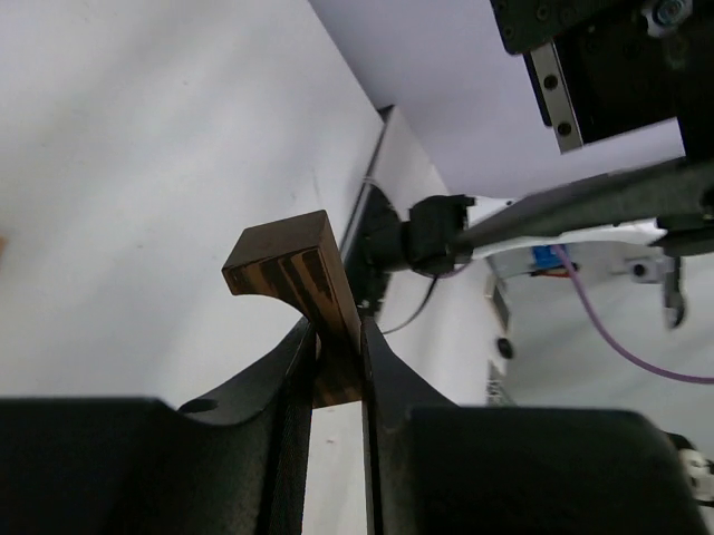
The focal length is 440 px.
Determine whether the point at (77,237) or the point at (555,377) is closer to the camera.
That's the point at (77,237).
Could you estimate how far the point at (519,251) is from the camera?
Roughly 102.7 centimetres from the viewpoint.
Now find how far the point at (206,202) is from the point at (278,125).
14.9 centimetres
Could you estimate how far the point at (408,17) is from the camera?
Estimated at 61.4 centimetres.
